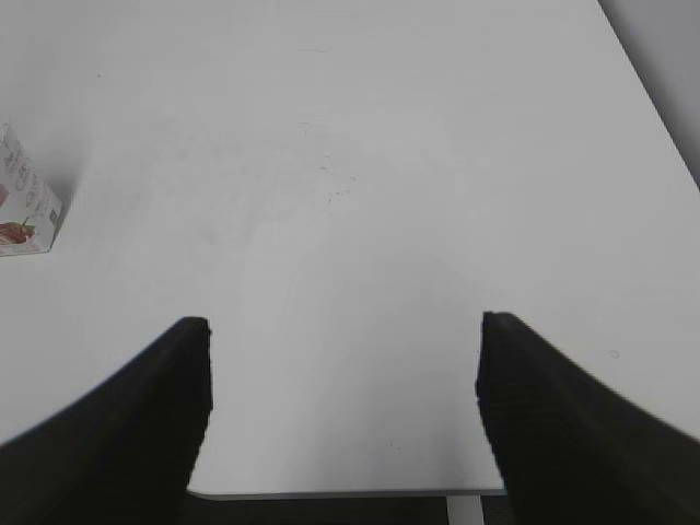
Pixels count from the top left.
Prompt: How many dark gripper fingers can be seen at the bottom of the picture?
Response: There are two dark gripper fingers.

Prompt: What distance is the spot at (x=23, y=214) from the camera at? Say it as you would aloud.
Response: Thirty-eight centimetres

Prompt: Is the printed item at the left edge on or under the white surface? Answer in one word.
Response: On

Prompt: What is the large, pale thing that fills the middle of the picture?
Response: A white tabletop

